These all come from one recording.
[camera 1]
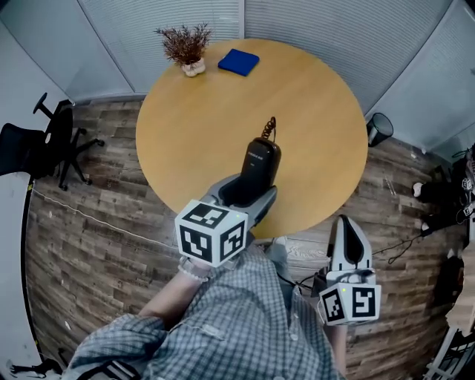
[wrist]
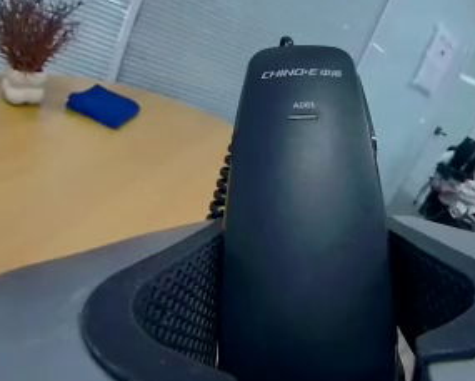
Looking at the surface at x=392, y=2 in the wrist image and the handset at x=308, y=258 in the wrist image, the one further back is the surface at x=392, y=2 in the wrist image.
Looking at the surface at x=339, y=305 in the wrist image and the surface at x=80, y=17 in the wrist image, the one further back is the surface at x=80, y=17 in the wrist image.
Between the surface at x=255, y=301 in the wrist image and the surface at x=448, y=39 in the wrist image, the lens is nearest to the surface at x=255, y=301 in the wrist image.
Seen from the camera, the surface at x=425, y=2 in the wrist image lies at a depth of 90.0 centimeters.
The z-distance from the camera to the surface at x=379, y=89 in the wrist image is 122.3 centimeters.
